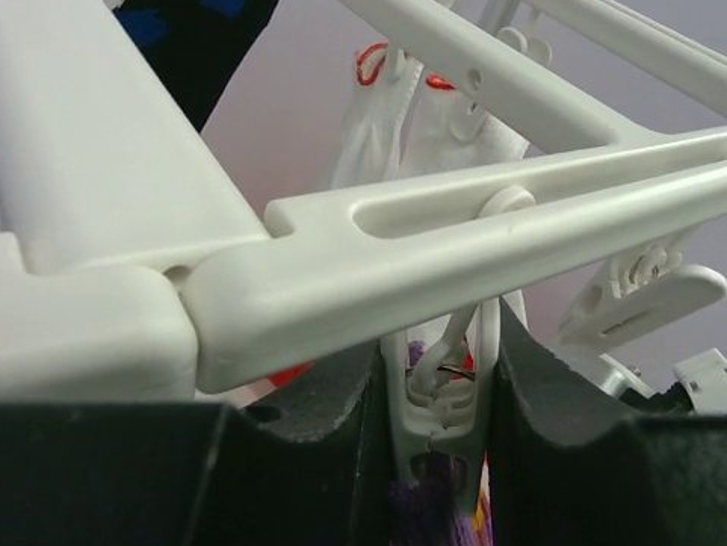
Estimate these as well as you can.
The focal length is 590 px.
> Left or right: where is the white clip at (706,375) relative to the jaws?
right
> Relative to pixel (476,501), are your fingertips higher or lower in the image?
higher
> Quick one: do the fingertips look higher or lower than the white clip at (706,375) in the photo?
higher
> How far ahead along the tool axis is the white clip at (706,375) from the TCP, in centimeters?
1.1 centimeters
